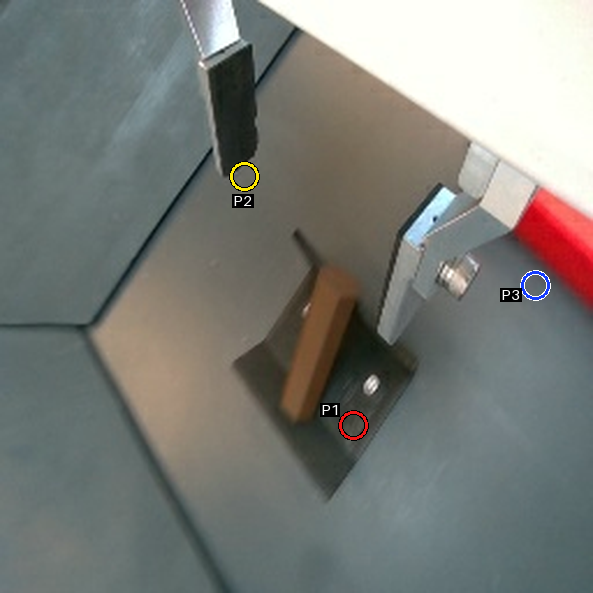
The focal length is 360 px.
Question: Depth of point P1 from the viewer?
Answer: Roughly 31.4 centimeters.

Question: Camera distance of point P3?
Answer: Close to 29.8 centimeters.

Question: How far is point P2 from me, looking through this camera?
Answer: 39.9 centimeters, roughly.

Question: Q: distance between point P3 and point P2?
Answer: Approximately 28.9 centimeters.

